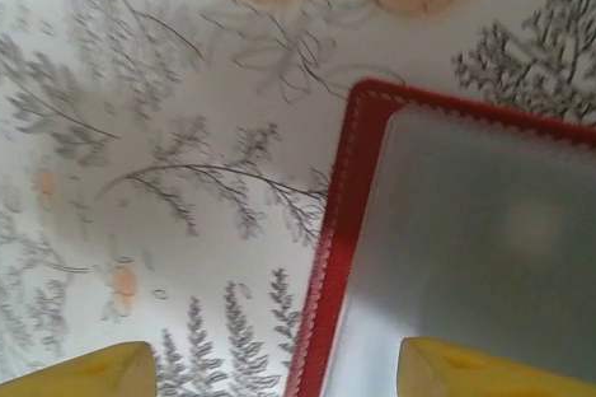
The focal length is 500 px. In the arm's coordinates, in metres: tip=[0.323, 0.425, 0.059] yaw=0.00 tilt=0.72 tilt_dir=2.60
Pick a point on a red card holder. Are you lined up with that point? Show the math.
Red card holder: pixel (375, 99)
Spot straight below the gripper: (362, 305)
Error right in the picture ≈ 0.004 m
Error up in the picture ≈ 0.050 m
Picture right, in the arm's axes = (cos(yaw), sin(yaw)) = (cos(0.00), sin(0.00)) = (1.000, 0.000)
Picture up, in the arm's axes = (-sin(yaw), cos(yaw)) = (0.000, 1.000)
Move = error right × picture right + error up × picture up = 0.004 × (1.000, 0.000) + 0.050 × (0.000, 1.000) = (0.004, 0.050) m
New position = tip + move = (0.323, 0.425) + (0.004, 0.050) = (0.327, 0.475) m
Length of the move = √(0.004² + 0.050²) = 0.050 m
Lined up (within 0.02 m)? 0.050 ≥ 0.02, so no
